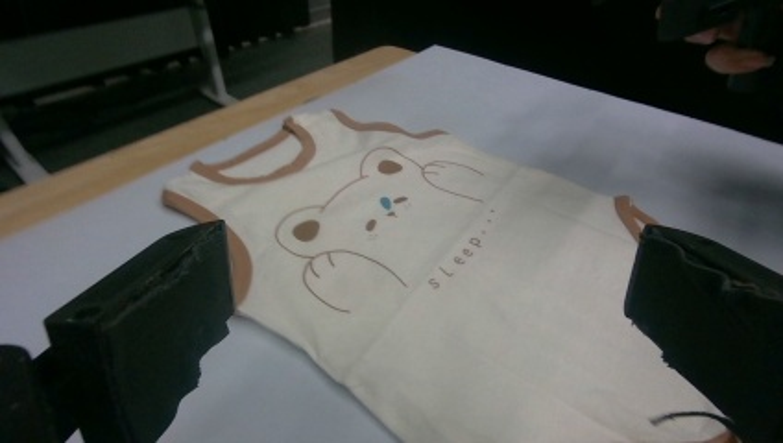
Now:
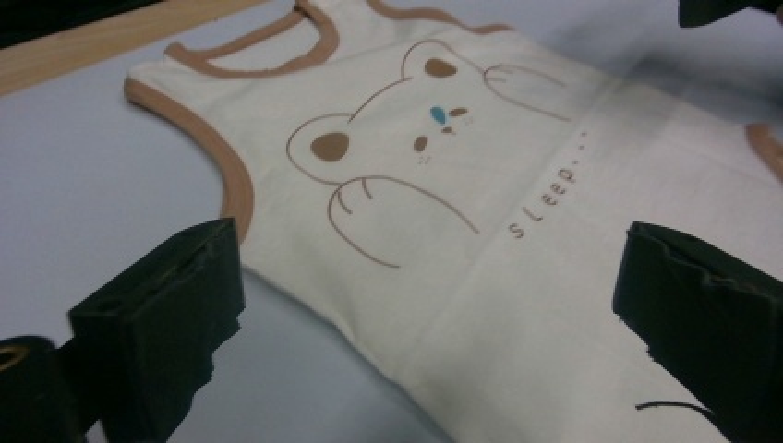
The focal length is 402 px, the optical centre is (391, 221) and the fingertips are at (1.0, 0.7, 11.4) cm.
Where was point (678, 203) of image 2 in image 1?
[555, 258]
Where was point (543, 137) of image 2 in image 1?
[461, 215]
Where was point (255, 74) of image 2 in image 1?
[254, 180]
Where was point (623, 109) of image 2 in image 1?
[525, 191]
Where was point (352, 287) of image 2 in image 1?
[317, 326]
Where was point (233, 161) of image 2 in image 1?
[238, 245]
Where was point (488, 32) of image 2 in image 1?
[427, 136]
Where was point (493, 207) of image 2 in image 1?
[419, 268]
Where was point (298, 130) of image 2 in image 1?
[283, 220]
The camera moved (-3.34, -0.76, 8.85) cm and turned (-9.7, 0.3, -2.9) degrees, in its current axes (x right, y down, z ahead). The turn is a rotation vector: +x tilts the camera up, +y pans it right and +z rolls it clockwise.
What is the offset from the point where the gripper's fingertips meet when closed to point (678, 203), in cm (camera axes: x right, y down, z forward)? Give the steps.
Same point in image 1: (555, 258)
Lens distortion: small
Without the rotation = (555, 258) rotated by (9.7, -0.3, 2.9) degrees = (552, 198)
Parallax in x = 552 - 678 = -126 px
Pixels from centre = 552 - 391 = 161 px
Depth = (focal length * move right - pixels from centre * move ahead) / parallax = (402 * (-3.34) - 161 * 8.85) / (-126) = (-1342.68 - 1424.85) / (-126) = -2767.53 / (-126) = 22.0 cm
Right of the camera ~ 15.9 cm
Down from the camera ~ -1.0 cm
Offset = (right, down, depth) - fingertips = (15.9, -1.0, 22.0) - (1.0, 0.7, 11.4) = (14.9, -1.7, 10.6) cm
Between the fingers? no
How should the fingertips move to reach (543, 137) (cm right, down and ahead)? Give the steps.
Same point in image 1: (461, 215)
Lens distortion: small
Without the rotation = (461, 215) rotated by (9.7, -0.3, 2.9) degrees = (462, 150)
Parallax in x = 462 - 543 = -81 px
Pixels from centre = 462 - 391 = 71 px
Depth = (focal length * move right - pixels from centre * move ahead) / parallax = (402 * (-3.34) - 71 * 8.85) / (-81) = (-1342.68 - 628.35) / (-81) = -1971.03 / (-81) = 24.3 cm
Right of the camera = (x - centre x) * depth / focal length = (543 - 391) * 24.3 / 402 = 9.2 cm
Down from the camera = (y - centre y) * depth / focal length = (137 - 221) * 24.3 / 402 = -5.1 cm
Offset = (right, down, depth) - fingertips = (9.2, -5.1, 24.3) - (1.0, 0.7, 11.4) = (8.2, -5.8, 12.9) cm
Between the fingers? no
